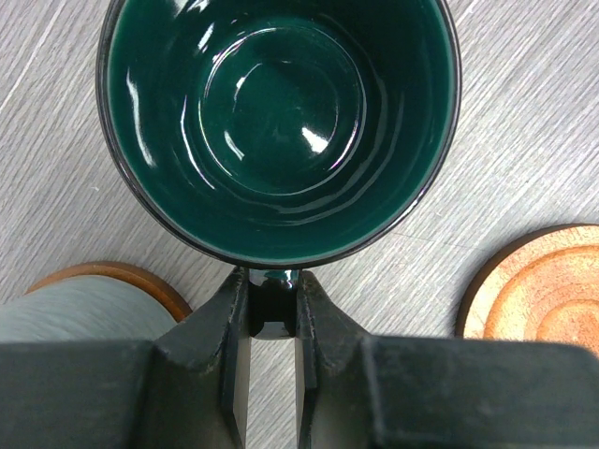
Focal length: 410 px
Q: Does point [202, 336] appear closer to the camera than point [329, 174] in this picture? Format: JSON
A: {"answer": true}
Q: Guess how far point [34, 114] is from the lens. I need it in centimeters. Format: JSON
A: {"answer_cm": 20.0}
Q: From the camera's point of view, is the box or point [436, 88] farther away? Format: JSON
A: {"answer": null}
